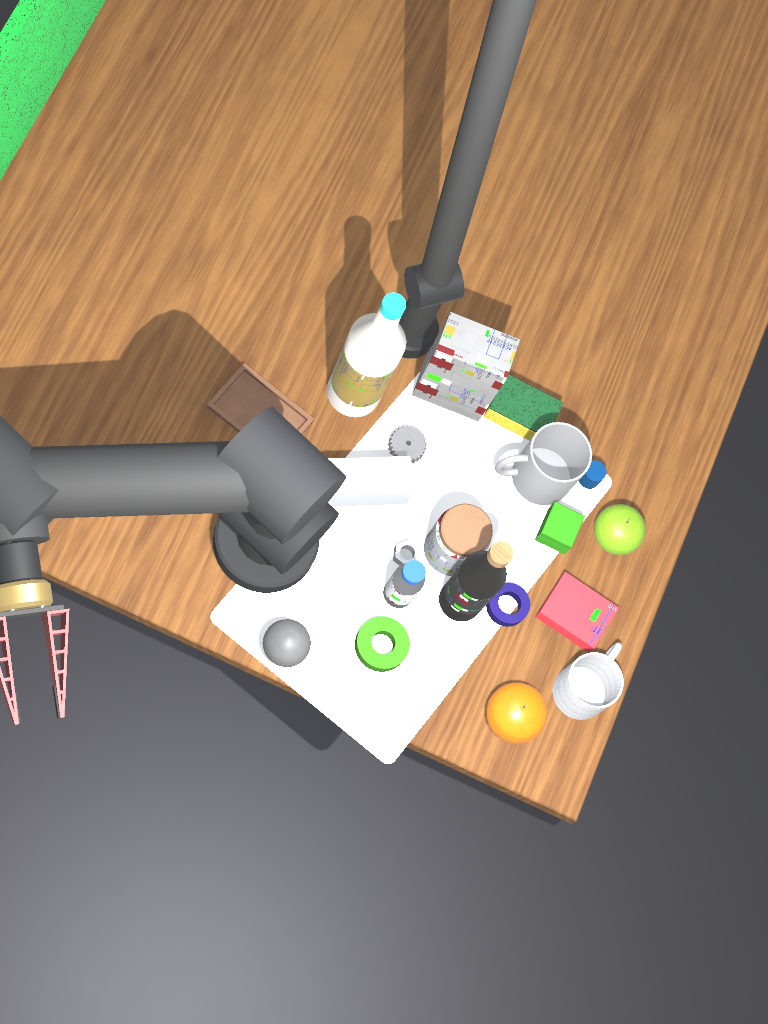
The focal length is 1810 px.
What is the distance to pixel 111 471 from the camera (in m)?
2.02

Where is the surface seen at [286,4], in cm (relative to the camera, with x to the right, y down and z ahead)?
(-14.5, -75.6, 270.0)

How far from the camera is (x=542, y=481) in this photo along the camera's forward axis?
245.2cm

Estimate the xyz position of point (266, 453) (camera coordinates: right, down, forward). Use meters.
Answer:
(-0.131, -0.065, 2.021)

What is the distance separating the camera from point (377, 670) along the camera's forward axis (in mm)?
2409

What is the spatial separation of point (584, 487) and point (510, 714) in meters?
0.37

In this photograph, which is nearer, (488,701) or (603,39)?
(488,701)

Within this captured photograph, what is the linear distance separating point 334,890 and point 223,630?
0.97 m

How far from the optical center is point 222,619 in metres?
2.40

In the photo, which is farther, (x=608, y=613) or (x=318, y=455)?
(x=608, y=613)

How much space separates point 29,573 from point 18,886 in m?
1.25

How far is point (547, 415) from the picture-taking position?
252.9 cm

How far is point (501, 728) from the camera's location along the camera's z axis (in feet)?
7.76

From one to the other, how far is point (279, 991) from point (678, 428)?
4.074ft

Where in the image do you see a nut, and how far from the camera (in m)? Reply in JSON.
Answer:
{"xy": [405, 546], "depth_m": 2.464}

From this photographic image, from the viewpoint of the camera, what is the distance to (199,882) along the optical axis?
3.16 m

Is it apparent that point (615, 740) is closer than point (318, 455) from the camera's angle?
No

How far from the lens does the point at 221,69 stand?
264.6 centimetres
